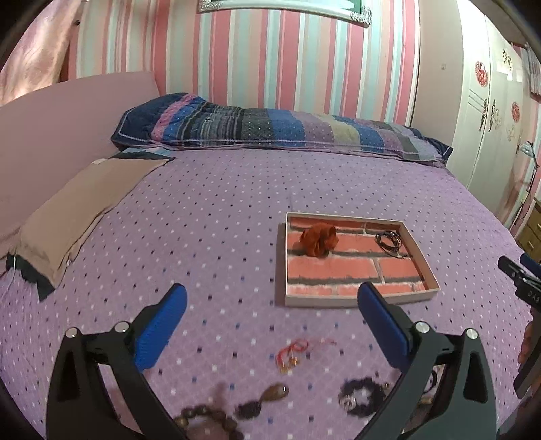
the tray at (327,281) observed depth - 38.7cm
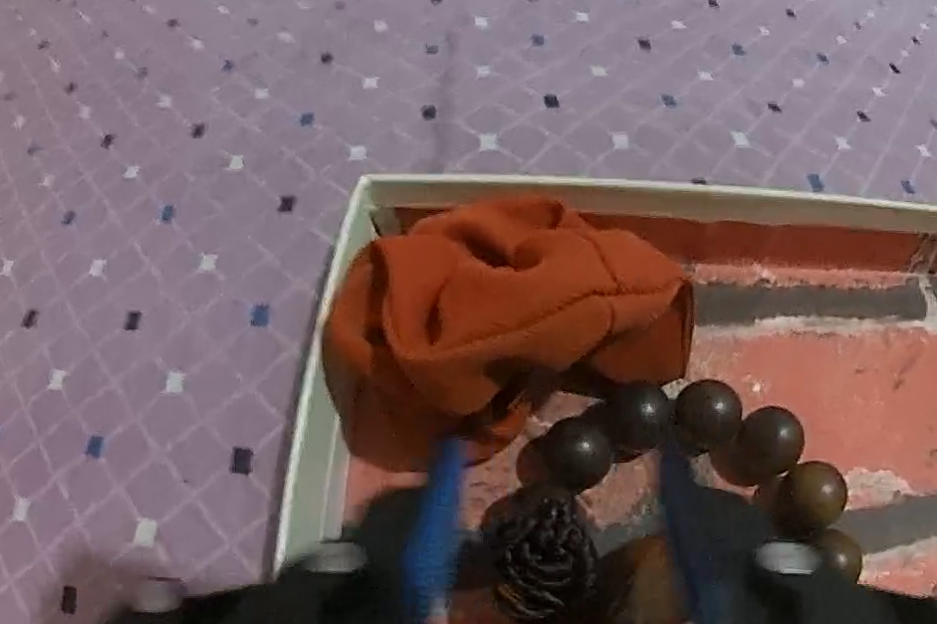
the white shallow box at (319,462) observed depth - 13.7cm
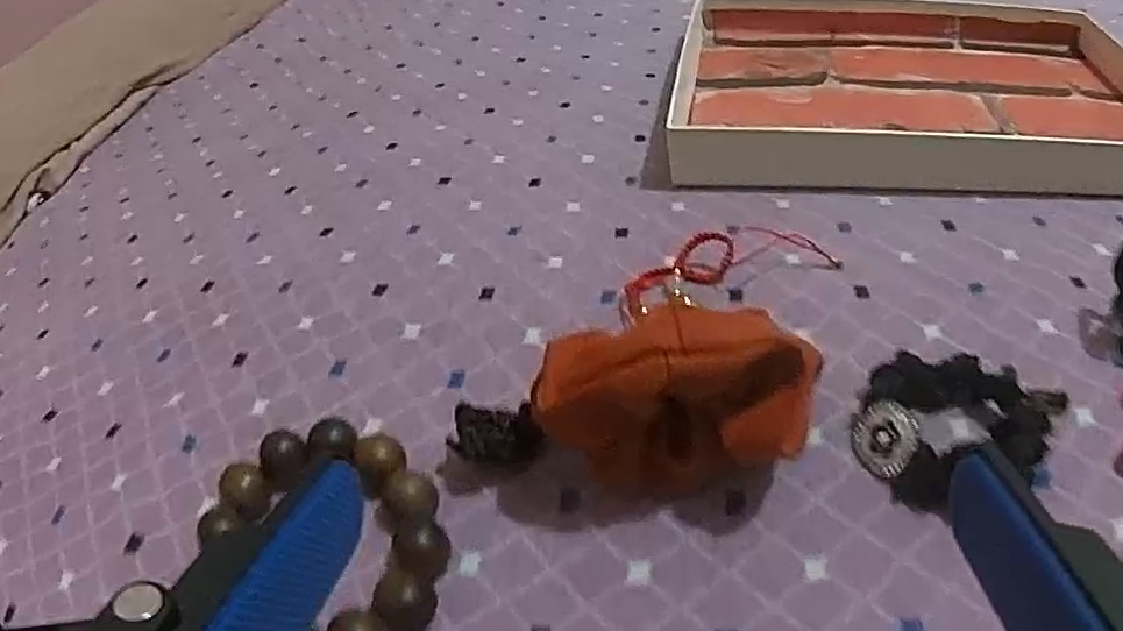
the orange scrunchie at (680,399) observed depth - 20.1cm
